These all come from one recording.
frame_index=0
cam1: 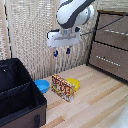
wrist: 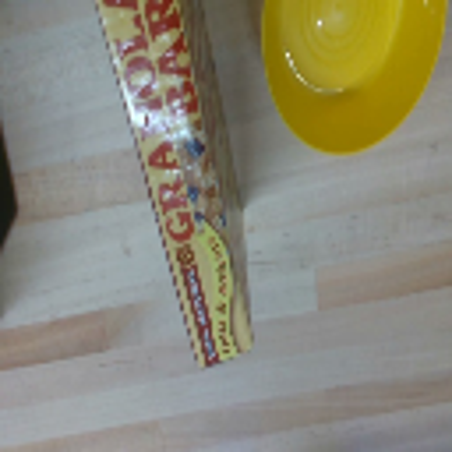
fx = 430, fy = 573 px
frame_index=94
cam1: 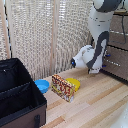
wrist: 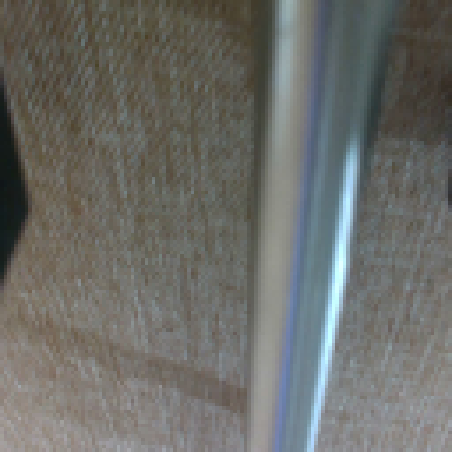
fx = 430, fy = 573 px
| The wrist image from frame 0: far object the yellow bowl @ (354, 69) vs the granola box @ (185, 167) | yellow bowl |
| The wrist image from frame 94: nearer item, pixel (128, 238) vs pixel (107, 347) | pixel (128, 238) |
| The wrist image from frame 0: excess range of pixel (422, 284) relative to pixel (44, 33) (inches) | 2.7 |
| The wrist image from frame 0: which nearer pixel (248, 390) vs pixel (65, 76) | pixel (65, 76) |
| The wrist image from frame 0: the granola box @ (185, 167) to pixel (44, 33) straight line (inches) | 7.0 |
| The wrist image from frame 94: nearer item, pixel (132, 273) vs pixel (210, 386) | pixel (132, 273) |
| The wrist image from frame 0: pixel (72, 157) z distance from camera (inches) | 13.1 |
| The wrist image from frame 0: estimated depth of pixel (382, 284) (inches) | 14.6 |
